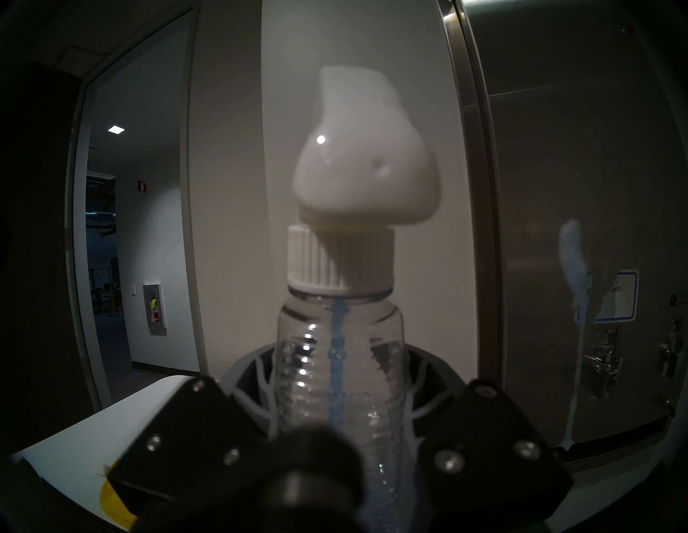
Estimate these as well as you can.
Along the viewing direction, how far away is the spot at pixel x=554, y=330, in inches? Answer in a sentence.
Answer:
The estimated depth of the spot at pixel x=554, y=330 from the camera is 9.9 in.
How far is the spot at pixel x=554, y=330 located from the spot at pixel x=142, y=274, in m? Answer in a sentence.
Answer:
Measured point to point, the spot at pixel x=554, y=330 and the spot at pixel x=142, y=274 are 3.887 m apart.
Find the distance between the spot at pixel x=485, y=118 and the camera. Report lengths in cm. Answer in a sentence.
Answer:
The spot at pixel x=485, y=118 has a depth from the camera of 26.0 cm.
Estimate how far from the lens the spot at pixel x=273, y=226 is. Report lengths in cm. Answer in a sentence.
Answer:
From the viewpoint of this photo, the spot at pixel x=273, y=226 is 39.0 cm away.
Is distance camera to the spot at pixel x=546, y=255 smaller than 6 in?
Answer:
No
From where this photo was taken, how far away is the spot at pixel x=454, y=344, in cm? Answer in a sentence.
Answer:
From where the picture was taken, the spot at pixel x=454, y=344 is about 33.0 cm away.
